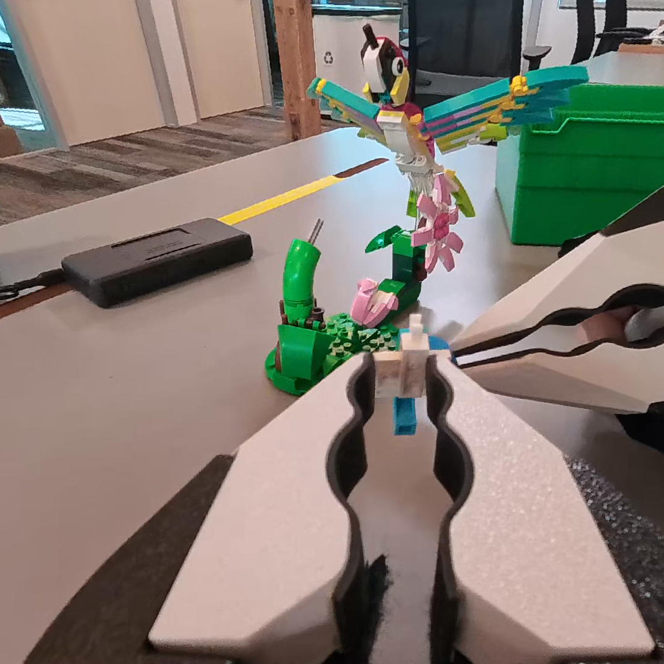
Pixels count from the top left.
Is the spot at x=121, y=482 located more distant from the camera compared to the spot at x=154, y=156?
no
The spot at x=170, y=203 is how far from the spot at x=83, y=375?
31.0 cm
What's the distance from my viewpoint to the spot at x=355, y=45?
439.0 cm
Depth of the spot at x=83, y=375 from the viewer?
30.7 cm
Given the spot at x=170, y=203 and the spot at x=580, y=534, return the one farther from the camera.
the spot at x=170, y=203
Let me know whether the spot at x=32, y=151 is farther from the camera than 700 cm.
no
